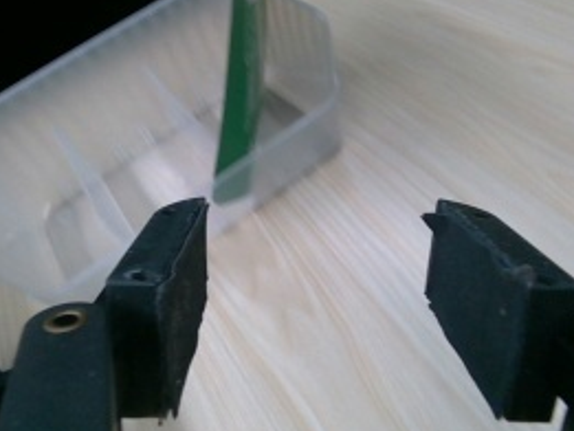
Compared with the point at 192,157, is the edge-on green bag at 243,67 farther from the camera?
No.
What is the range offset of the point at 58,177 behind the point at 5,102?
The point at 58,177 sits deeper in the scene than the point at 5,102, by 0.047 meters.
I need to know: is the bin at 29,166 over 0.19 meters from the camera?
Yes.
